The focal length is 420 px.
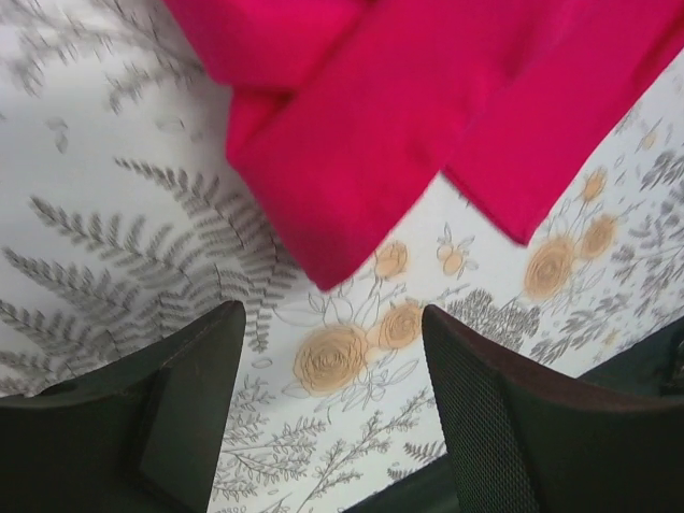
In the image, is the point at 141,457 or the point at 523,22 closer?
the point at 141,457

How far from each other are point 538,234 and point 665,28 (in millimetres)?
123

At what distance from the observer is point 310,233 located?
0.420ft

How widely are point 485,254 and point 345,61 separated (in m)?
0.152

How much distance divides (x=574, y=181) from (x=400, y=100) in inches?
6.82

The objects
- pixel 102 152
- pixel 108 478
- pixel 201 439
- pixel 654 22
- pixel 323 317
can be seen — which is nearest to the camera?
pixel 108 478

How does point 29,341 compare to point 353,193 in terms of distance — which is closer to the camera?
point 353,193

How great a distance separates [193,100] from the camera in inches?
5.69

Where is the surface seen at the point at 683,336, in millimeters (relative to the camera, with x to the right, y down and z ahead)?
(296, 69, 367)

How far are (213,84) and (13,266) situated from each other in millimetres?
92

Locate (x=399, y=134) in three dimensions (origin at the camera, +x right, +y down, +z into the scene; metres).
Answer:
(0.016, -0.034, 0.117)

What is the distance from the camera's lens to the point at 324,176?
12.1cm

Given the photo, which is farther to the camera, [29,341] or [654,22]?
[654,22]

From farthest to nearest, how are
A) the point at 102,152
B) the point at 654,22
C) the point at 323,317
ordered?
the point at 654,22 → the point at 323,317 → the point at 102,152

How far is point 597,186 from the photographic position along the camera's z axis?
0.826 feet

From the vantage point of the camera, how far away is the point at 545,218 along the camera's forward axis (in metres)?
0.242

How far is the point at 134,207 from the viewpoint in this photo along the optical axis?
0.486 ft

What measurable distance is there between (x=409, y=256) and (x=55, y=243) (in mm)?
148

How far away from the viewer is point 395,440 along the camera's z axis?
25.3cm

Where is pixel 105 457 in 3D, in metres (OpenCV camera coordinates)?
(-0.035, 0.030, 0.061)

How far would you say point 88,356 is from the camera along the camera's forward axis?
0.159 metres

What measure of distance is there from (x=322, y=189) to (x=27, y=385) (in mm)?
134

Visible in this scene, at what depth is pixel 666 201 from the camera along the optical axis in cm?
28.7
